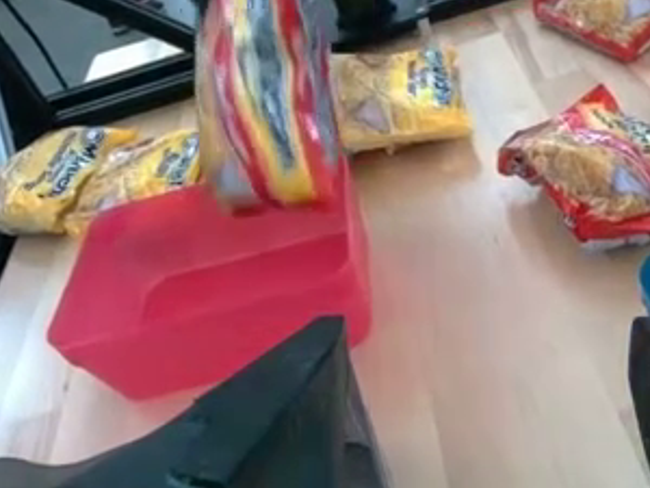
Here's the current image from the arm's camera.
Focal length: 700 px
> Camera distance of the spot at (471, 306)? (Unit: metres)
0.429 m
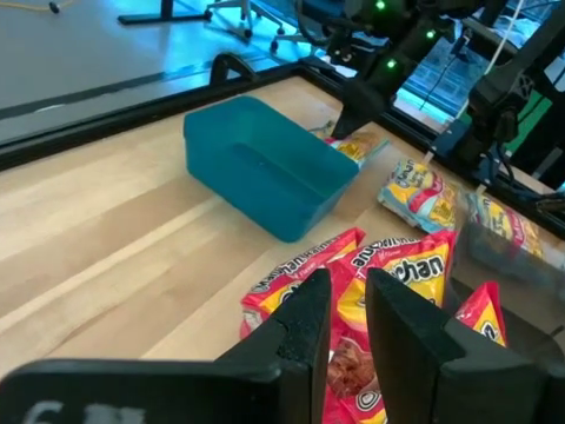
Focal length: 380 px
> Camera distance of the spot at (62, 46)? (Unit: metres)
2.526 m
